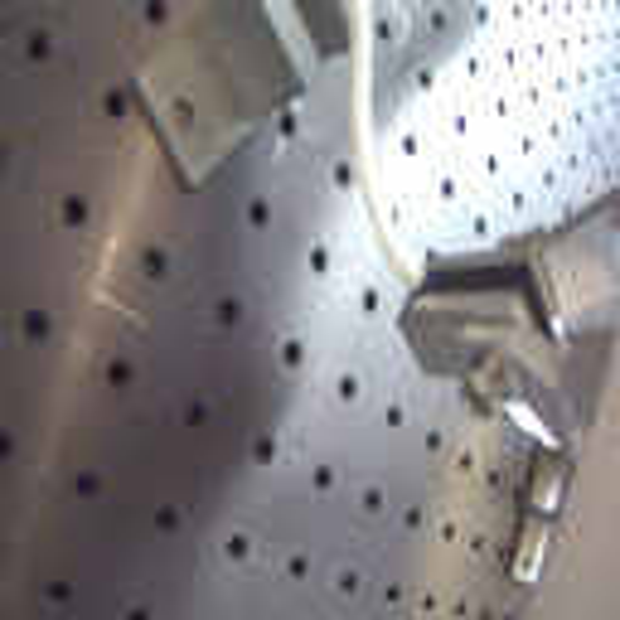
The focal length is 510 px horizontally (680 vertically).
Estimate how far from the lens the surface at <331, 312> is. [inches] Round it. Use a full sentence. The estimated depth of the surface at <331, 312> from the camera is 7 inches.
what is distance between the surface at <215, 288> and the surface at <191, 496>
[inches] Round it. Use a full sentence. The direct distance between the surface at <215, 288> and the surface at <191, 496> works out to 2 inches.
From this vantage point, how far off is the surface at <84, 394>? [inches] Round it. Use a full sentence. The surface at <84, 394> is at a depth of 5 inches.
Tell me how far into the scene the surface at <215, 288> sits, measured from the camera. [inches] Round it. Use a full sentence. The depth of the surface at <215, 288> is 6 inches.
Estimate the distance between the camera and the surface at <191, 496>. [inches] Round it. Use a full sentence. Seen from the camera, the surface at <191, 496> lies at a depth of 6 inches.
Guess how far the surface at <293, 540> is from the lens. [inches] Round it. Use a full sentence. The distance between the lens and the surface at <293, 540> is 7 inches.
At what distance from the camera does the surface at <16, 520> appear? [inches] Round it. Use a full sentence. From the lens, the surface at <16, 520> is about 5 inches away.
